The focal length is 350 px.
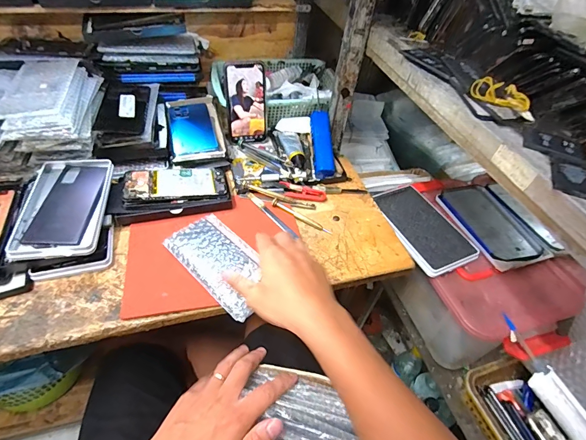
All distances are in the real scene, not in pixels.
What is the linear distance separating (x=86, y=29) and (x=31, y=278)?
43.8 centimetres

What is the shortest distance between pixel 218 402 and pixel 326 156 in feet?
1.395

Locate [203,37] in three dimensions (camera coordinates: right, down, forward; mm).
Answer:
(-187, -379, 713)

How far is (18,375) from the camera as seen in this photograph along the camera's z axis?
0.629 m

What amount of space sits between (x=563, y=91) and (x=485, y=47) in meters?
0.112

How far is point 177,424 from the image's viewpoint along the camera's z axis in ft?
1.131

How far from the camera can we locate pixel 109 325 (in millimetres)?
419

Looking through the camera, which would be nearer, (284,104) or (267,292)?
(267,292)

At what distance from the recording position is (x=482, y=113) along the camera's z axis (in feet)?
1.231

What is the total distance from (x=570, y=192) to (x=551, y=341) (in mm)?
319

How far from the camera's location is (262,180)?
23.91 inches

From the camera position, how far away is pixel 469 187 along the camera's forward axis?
675 mm

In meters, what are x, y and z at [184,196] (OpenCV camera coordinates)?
(-0.176, -0.038, 0.551)

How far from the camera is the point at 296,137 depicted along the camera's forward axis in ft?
2.294

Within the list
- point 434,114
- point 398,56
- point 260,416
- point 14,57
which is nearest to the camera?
point 260,416

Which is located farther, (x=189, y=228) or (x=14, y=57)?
(x=14, y=57)

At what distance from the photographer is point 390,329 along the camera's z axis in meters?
1.072

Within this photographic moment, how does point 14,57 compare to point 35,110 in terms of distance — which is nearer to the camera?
point 35,110

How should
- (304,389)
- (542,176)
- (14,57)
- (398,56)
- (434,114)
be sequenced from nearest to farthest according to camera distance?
(542,176), (304,389), (434,114), (398,56), (14,57)

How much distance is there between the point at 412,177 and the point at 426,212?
0.572 feet

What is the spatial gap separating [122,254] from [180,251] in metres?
0.086

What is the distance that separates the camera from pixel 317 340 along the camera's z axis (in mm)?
332

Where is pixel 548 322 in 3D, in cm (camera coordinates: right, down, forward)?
(37.1, 14.9, 51.7)
